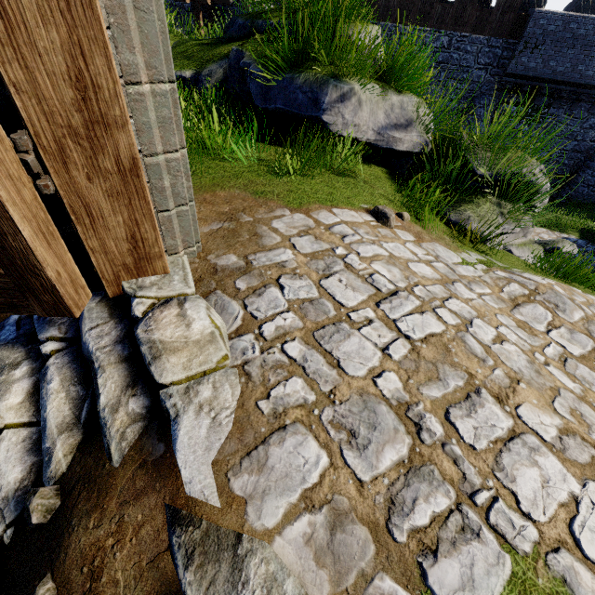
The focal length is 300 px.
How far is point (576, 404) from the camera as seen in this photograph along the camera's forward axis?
1918 mm

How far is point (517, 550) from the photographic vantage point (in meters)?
1.23

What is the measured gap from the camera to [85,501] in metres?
1.35

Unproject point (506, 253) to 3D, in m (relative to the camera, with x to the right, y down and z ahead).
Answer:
(3.52, -0.74, 5.01)

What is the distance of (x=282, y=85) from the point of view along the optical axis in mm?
4152

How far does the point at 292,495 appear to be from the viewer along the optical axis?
1318 millimetres

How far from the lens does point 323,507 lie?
1.29 meters

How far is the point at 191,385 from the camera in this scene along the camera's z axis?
162cm

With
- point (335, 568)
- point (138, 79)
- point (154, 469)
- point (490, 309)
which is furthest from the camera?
point (490, 309)

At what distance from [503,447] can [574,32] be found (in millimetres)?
23480

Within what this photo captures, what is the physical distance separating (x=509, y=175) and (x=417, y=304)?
3615 millimetres

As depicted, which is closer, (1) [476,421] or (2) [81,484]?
(2) [81,484]

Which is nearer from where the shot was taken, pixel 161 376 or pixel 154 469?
pixel 154 469

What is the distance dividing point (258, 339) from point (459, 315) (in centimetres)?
157

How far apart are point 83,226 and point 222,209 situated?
1.42m

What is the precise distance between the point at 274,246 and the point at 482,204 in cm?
362

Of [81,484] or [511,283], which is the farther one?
[511,283]

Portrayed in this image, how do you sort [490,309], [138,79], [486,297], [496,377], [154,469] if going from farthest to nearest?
[486,297] → [490,309] → [496,377] → [138,79] → [154,469]

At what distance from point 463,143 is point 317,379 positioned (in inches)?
177

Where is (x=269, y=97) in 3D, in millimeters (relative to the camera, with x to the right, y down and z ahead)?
(-417, -2944, 4371)

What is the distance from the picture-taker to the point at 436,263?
122 inches

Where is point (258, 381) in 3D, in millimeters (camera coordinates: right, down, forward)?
(-220, 480, 1697)

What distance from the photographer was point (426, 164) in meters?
4.59
